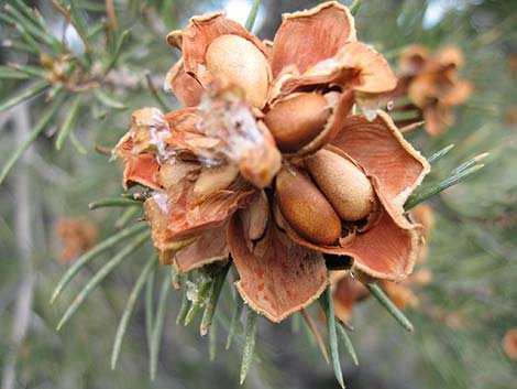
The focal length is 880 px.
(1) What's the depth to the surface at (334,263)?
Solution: Somewhere near 12.4 cm.
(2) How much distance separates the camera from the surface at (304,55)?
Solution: 13.0 cm or so.
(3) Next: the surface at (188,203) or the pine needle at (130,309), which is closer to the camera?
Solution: Going with the surface at (188,203).
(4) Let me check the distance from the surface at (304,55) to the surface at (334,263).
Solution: They're about 3.1 cm apart.
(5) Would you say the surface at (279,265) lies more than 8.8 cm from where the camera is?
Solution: Yes.
